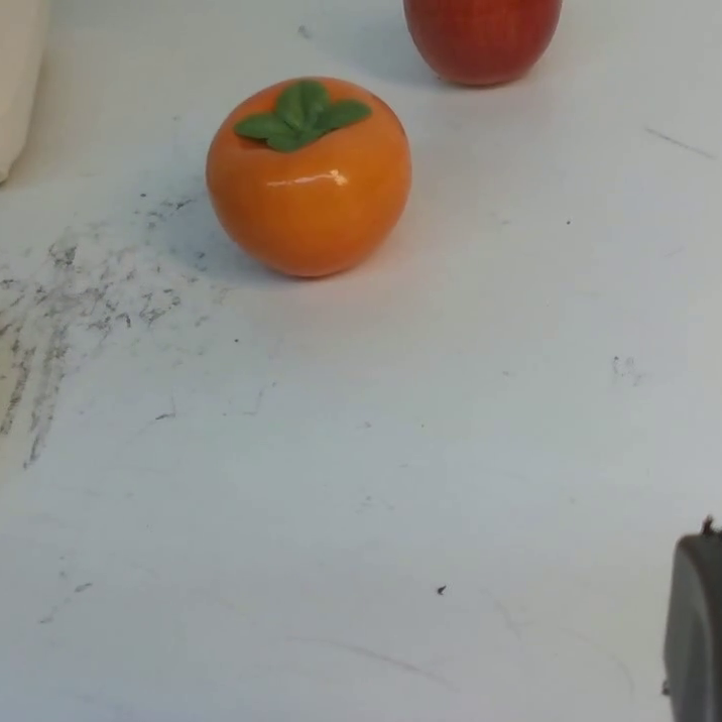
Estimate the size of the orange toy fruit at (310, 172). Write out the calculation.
Actual size ~ 8.2 cm
Opposite edges: (254, 257), (365, 90)
Size in pixels = sqrt((365 - 254)**2 + (257 - 90)**2) = 201 px
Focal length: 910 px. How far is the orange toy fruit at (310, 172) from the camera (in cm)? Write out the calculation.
Depth = focal length * actual size / size in pixels = 910 * 8.2 / 201 = 37.1 cm
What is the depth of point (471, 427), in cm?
30.9
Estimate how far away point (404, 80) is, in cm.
51.1
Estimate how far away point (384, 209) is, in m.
0.36
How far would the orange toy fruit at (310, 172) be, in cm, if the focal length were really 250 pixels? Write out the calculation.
Depth = focal length * actual size / size in pixels = 250 * 8.2 / 201 = 10.2 cm
